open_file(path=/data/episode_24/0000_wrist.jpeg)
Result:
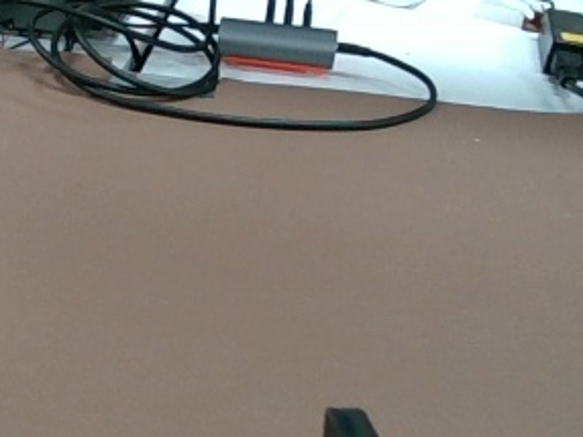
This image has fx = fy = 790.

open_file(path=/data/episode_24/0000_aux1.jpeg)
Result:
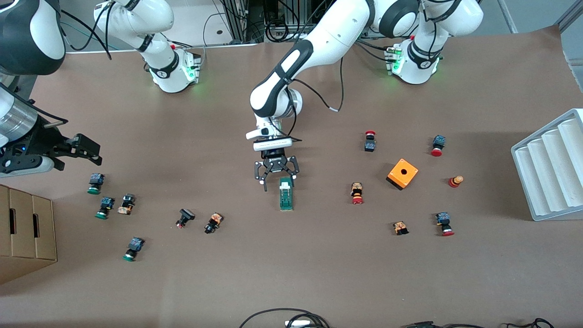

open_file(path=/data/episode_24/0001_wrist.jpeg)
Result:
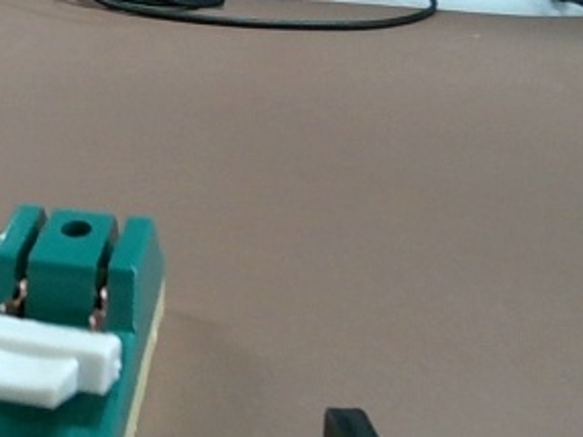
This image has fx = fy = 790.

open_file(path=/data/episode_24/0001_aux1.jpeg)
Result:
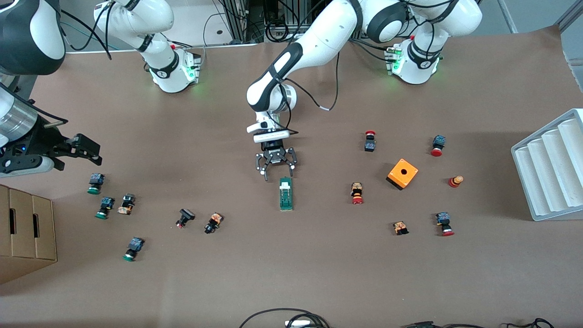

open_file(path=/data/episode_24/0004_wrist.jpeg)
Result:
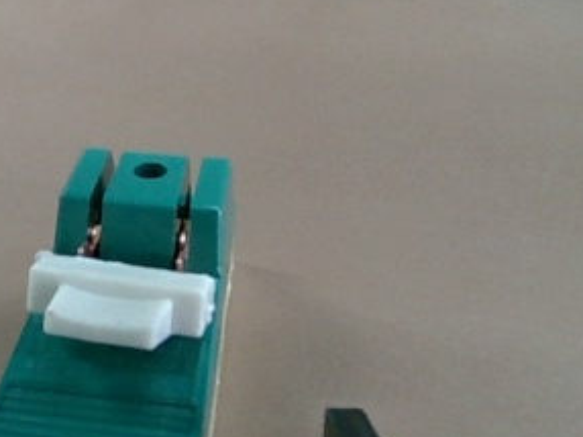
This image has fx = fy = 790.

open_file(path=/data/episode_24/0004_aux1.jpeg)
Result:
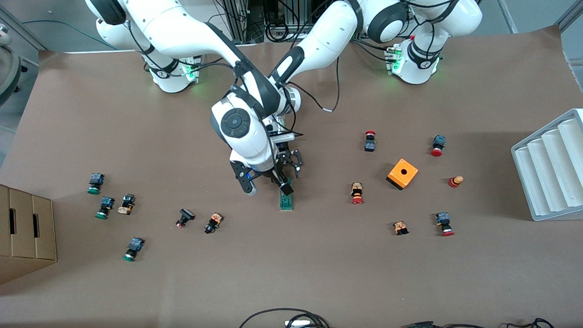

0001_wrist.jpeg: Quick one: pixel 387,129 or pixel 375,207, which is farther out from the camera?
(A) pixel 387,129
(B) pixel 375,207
(A)
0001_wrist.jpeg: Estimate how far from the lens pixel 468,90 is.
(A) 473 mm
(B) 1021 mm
(A)
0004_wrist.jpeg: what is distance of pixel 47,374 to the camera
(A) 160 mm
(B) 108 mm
(A)
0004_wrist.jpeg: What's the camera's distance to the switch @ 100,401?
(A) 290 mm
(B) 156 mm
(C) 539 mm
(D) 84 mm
(B)
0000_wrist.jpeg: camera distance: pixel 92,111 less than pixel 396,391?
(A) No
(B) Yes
(A)
